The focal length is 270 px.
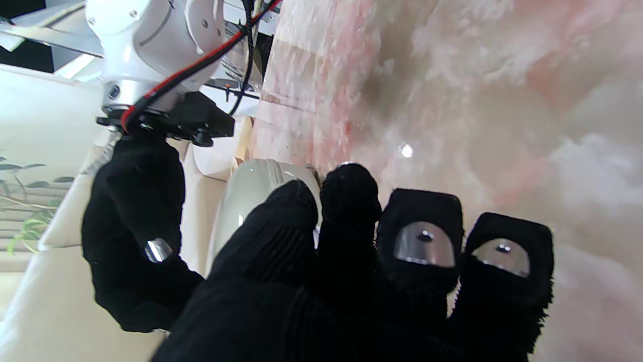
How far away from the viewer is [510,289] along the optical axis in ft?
0.210

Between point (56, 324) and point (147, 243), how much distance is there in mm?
470

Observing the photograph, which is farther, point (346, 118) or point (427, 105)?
point (346, 118)

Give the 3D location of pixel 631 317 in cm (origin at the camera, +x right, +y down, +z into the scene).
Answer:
(10.2, 4.4, 8.9)

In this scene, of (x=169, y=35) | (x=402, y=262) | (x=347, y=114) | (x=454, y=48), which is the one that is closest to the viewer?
(x=402, y=262)

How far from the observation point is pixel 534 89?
0.127m

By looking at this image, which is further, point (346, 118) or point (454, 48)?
point (346, 118)

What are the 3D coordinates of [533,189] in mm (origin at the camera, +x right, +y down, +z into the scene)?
(92, 2, 121)

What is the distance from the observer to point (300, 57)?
0.485 m

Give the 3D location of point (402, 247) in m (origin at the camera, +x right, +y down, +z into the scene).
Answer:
(0.018, 0.015, 0.064)

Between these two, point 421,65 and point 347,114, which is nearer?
point 421,65

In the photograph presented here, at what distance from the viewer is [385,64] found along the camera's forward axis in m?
0.240

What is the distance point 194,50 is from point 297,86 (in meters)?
0.256

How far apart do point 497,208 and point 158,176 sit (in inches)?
8.94

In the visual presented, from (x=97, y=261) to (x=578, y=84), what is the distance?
29.2 centimetres

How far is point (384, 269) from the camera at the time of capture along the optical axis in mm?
66

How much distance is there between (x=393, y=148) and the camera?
214 mm

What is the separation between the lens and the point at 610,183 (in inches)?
3.88

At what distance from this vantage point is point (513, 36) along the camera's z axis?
139 mm

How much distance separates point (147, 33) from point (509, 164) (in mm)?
259

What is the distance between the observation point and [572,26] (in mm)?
116

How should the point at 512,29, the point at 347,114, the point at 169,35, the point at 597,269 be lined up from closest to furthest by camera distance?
the point at 597,269
the point at 512,29
the point at 169,35
the point at 347,114
